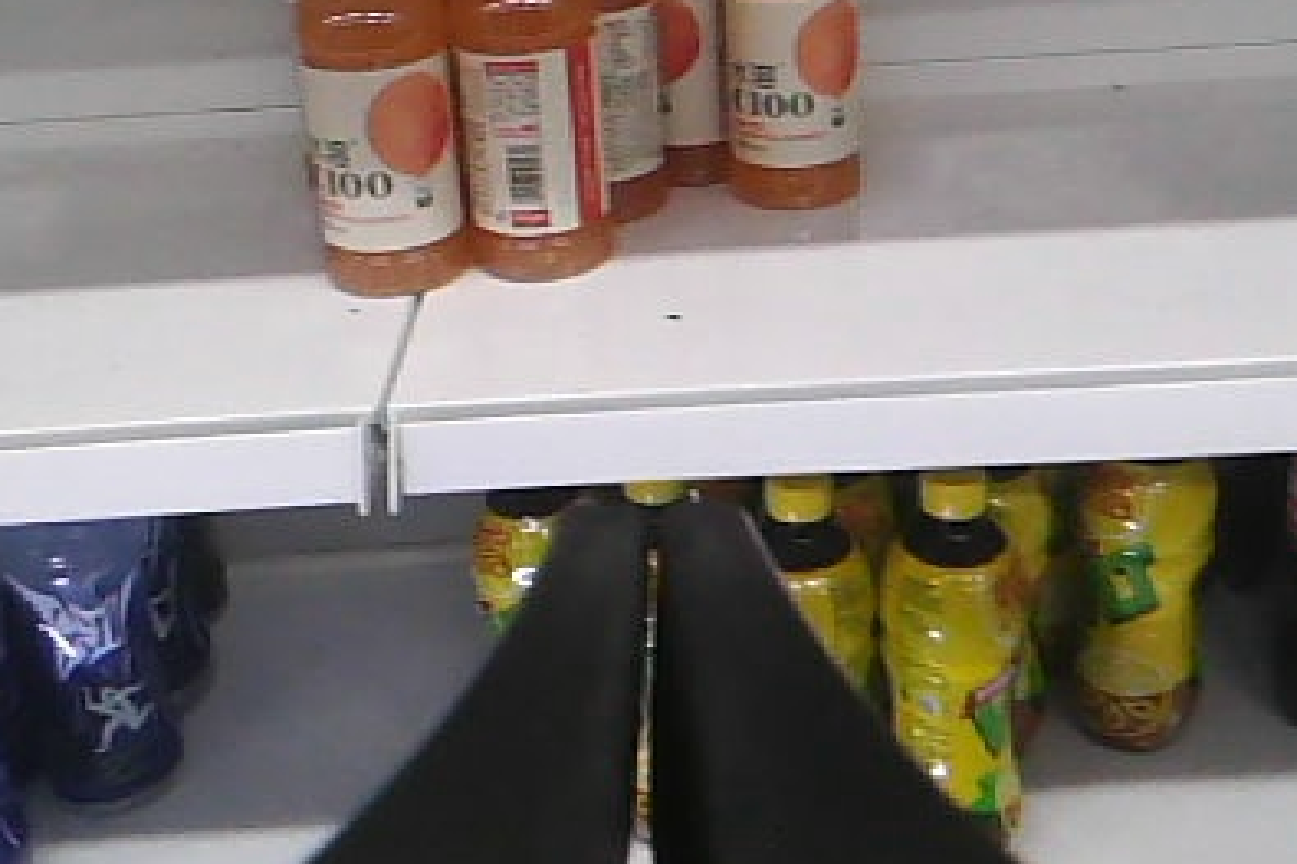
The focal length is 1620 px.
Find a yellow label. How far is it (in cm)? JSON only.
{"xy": [953, 638], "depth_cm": 71.7}
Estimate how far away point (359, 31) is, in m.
0.67
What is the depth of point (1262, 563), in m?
0.90
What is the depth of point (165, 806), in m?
0.85
